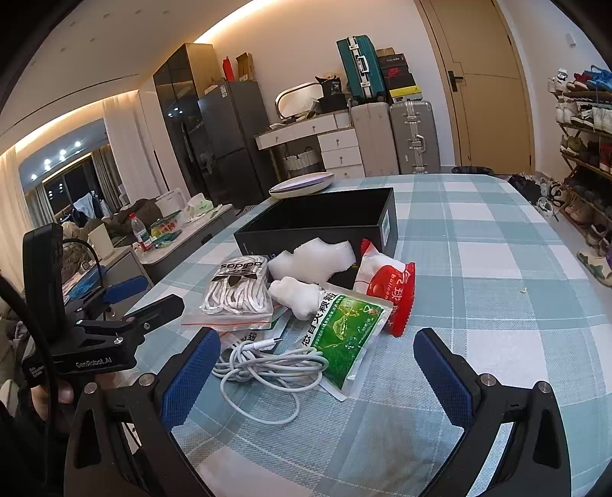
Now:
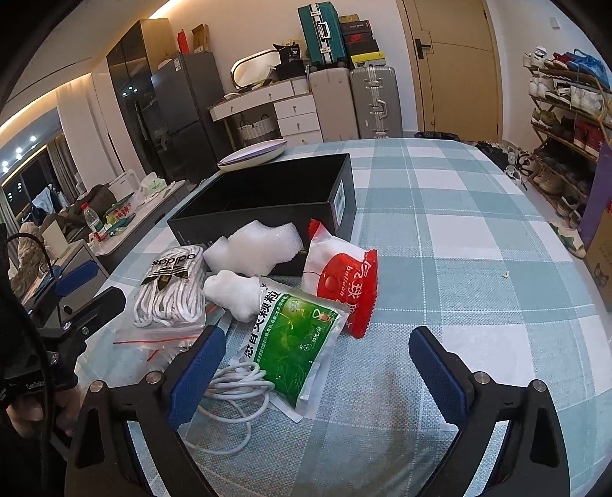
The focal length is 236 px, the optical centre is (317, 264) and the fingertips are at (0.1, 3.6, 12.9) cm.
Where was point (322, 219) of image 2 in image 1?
[372, 239]
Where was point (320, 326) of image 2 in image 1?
[369, 318]
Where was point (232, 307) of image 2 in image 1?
[294, 306]
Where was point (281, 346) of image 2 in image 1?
[335, 335]
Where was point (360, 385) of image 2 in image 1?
[397, 373]
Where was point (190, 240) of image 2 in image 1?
[253, 252]
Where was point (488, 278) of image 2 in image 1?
[508, 293]
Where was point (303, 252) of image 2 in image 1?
[355, 266]
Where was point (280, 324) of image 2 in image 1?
[336, 318]
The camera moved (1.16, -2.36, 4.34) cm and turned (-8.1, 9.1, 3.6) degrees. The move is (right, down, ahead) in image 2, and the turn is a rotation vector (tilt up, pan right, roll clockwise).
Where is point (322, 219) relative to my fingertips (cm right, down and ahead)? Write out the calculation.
Match in image 1: (372, 239)
Lens distortion: small
Without the rotation = (372, 239) rotated by (8.1, -9.1, -3.6) degrees = (332, 203)
Disparity in y = 203 − 219 = -16 px
Pixels from centre = 203 − 264 = -61 px
Depth = (focal length × move down − pixels from centre × move ahead) / disparity = (236 × (-2.36) − (-61) × 4.34) / (-16) = (-556.96 − (-264.74)) / (-16) = -292.22 / (-16) = 18.3 cm
Right of the camera = (x − centre x) × depth / focal length = (322 − 317) × 18.3 / 236 = 0.4 cm
Down from the camera = (y − centre y) × depth / focal length = (219 − 264) × 18.3 / 236 = -3.5 cm
From the fingertips = (right, down, depth) − fingertips = (0.4, -3.5, 18.3) − (0.1, 3.6, 12.9) = (0.3, -7.1, 5.4) cm
Would the fingertips close on that exact spot? no
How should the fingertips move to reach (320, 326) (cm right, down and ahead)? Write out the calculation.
Match in image 1: (369, 318)
Lens distortion: small
Without the rotation = (369, 318) rotated by (8.1, -9.1, -3.6) degrees = (332, 281)
Disparity in y = 281 − 326 = -45 px
Pixels from centre = 281 − 264 = 17 px
Depth = (focal length × move down − pixels from centre × move ahead) / disparity = (236 × (-2.36) − 17 × 4.34) / (-45) = (-556.96 − 73.78) / (-45) = -630.74 / (-45) = 14.0 cm
Right of the camera = (x − centre x) × depth / focal length = (320 − 317) × 14.0 / 236 = 0.2 cm
Down from the camera = (y − centre y) × depth / focal length = (326 − 264) × 14.0 / 236 = 3.7 cm
From the fingertips = (right, down, depth) − fingertips = (0.2, 3.7, 14.0) − (0.1, 3.6, 12.9) = (0.1, 0.1, 1.1) cm
Would the fingertips close on that exact spot? maybe
